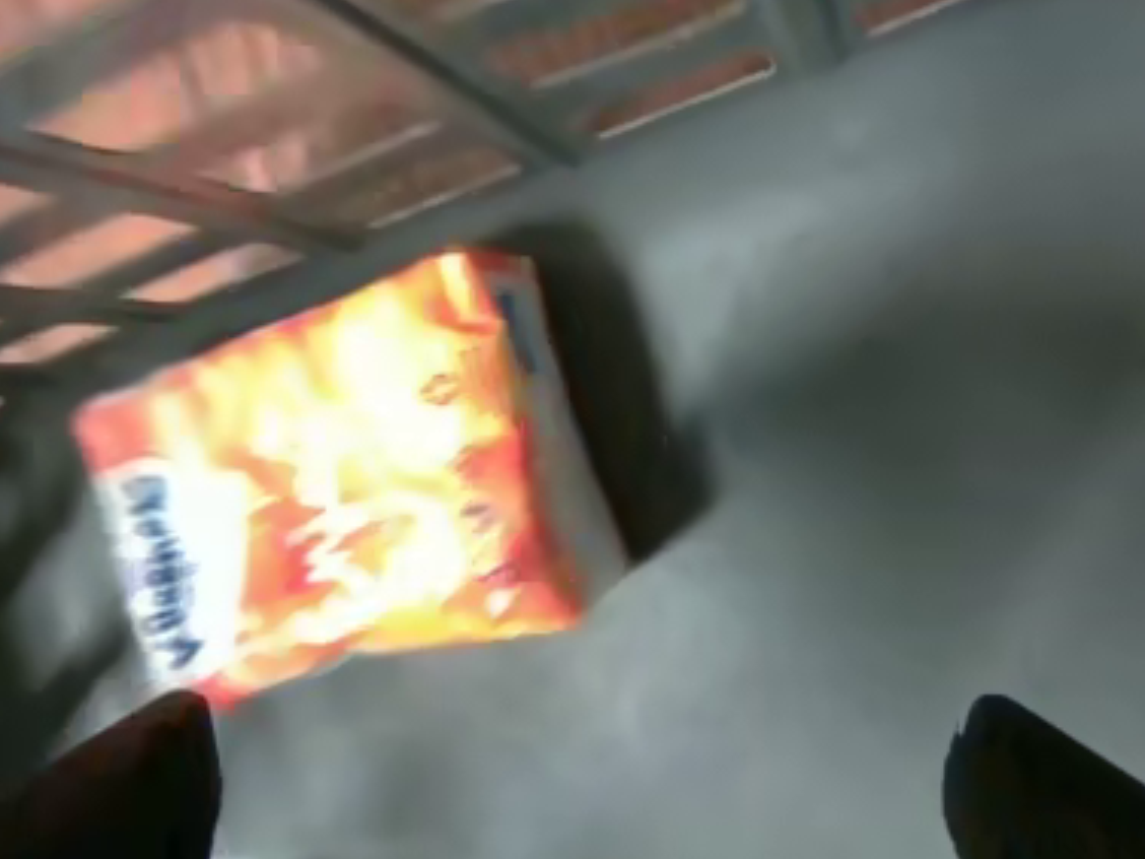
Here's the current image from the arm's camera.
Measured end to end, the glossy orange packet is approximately 75 mm.
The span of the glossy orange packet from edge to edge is 48 mm.
